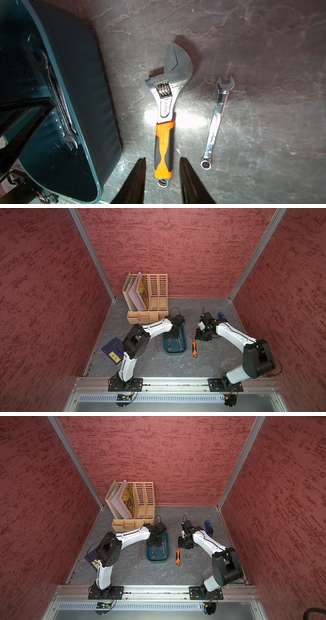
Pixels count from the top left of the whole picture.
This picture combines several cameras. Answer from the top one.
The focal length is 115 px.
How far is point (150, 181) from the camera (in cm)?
21.0
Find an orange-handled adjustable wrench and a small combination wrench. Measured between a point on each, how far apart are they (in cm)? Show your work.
Orange-handled adjustable wrench: pixel (164, 113), depth ≈ 14.5 cm
Small combination wrench: pixel (216, 122), depth ≈ 13.7 cm
Difference across the image ≈ 6.3 cm
Depth difference = 14.5 - 13.7 = 0.8 cm
Total distance = √(difference across the image² + depth difference²) = √(6.3² + 0.8²) = 6.4 cm
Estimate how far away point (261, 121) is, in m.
0.12
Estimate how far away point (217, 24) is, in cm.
11.0
